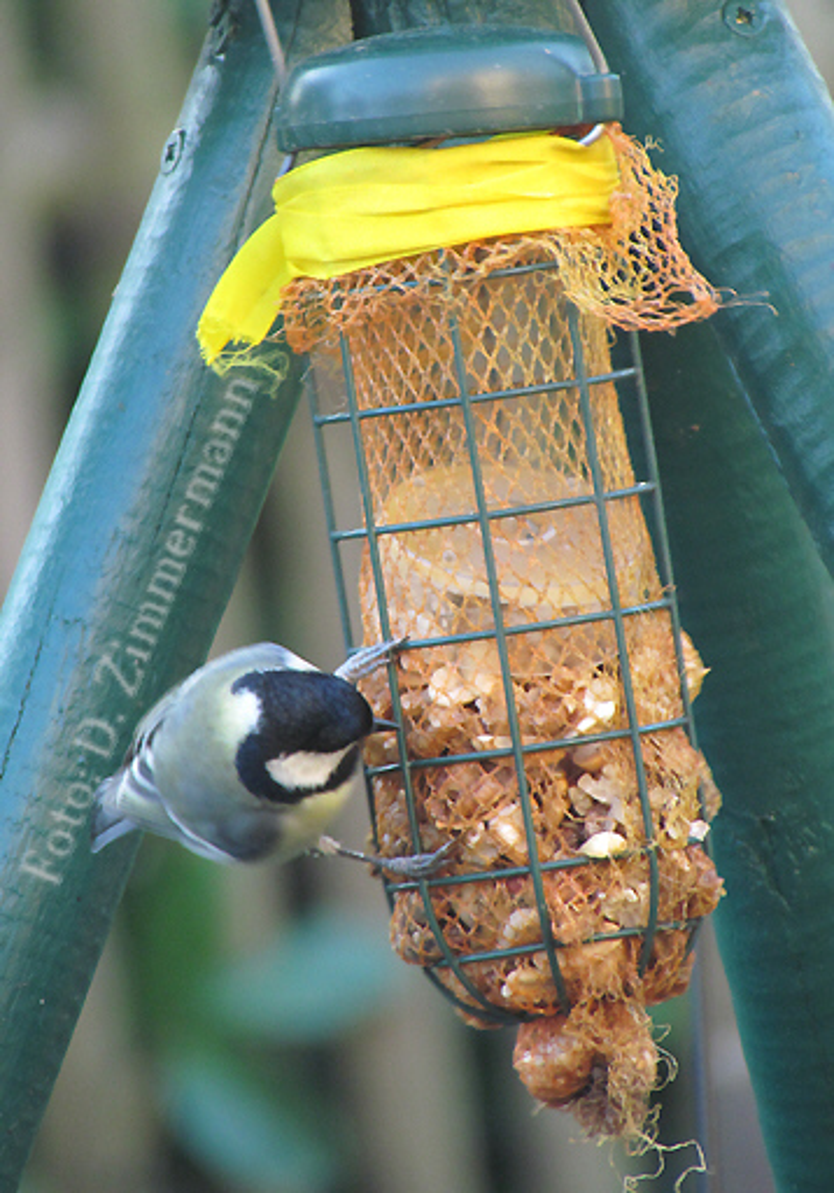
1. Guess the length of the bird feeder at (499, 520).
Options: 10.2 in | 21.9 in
10.2 in
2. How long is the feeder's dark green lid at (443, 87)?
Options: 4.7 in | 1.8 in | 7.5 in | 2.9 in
2.9 in
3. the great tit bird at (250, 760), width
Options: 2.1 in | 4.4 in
2.1 in
